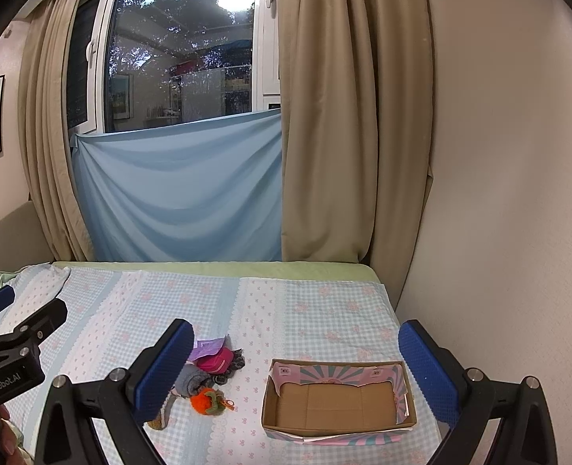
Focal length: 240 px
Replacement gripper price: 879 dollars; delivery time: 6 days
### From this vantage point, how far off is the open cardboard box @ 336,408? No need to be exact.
The open cardboard box @ 336,408 sits about 18 inches away.

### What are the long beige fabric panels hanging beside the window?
Curtains

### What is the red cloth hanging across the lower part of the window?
The cloth there is light blue, not red.

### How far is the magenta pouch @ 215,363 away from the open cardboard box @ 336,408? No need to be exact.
I'd say 13 inches.

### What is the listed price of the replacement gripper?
879 dollars

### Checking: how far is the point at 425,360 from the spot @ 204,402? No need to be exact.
Around 22 inches.

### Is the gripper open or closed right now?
The gripper is open, with its fingers spread apart.

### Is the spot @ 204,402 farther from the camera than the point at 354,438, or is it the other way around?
The spot @ 204,402 is farther.

